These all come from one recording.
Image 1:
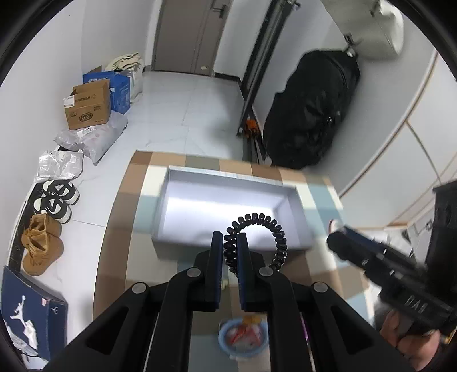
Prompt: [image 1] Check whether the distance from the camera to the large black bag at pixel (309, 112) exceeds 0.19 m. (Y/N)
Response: Y.

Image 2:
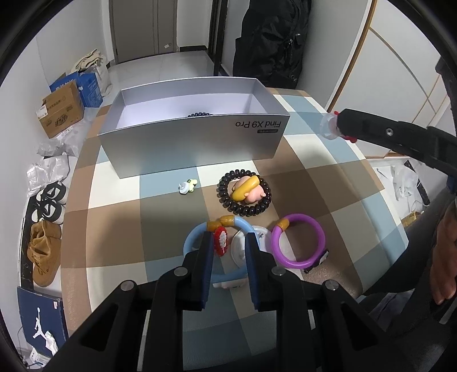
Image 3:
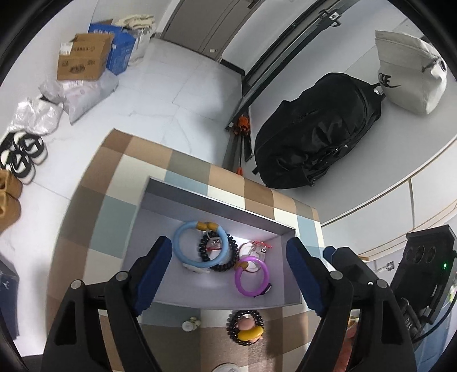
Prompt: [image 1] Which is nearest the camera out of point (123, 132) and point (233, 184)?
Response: point (233, 184)

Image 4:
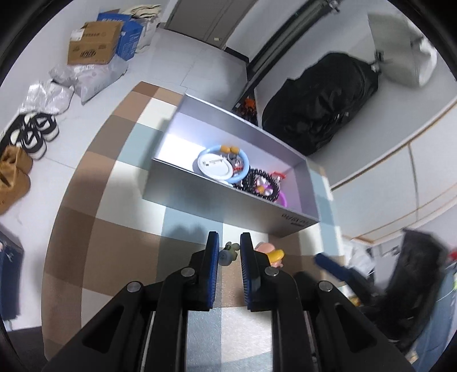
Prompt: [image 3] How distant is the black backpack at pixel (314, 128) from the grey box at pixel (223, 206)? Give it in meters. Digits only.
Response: 0.360

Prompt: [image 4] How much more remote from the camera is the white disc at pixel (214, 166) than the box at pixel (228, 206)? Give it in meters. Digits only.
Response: 0.040

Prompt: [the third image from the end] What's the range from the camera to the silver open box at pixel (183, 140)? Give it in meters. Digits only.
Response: 0.149

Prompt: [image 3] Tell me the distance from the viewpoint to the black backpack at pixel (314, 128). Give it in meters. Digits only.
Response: 0.387

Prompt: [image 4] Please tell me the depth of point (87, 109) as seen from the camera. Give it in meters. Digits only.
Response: 0.544

